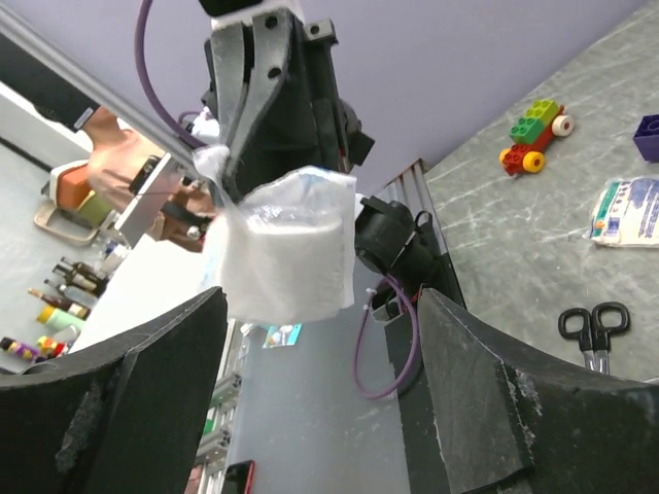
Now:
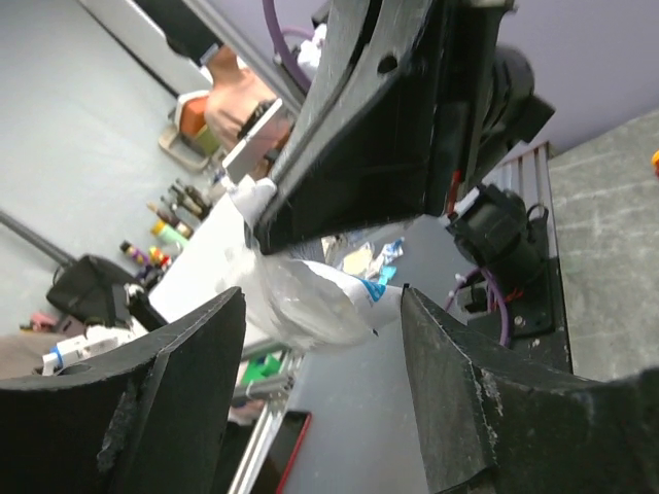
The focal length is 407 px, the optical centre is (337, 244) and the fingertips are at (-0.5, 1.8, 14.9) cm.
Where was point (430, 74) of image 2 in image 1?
[300, 82]
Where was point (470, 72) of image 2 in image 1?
[323, 83]
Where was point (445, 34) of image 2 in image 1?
[302, 56]
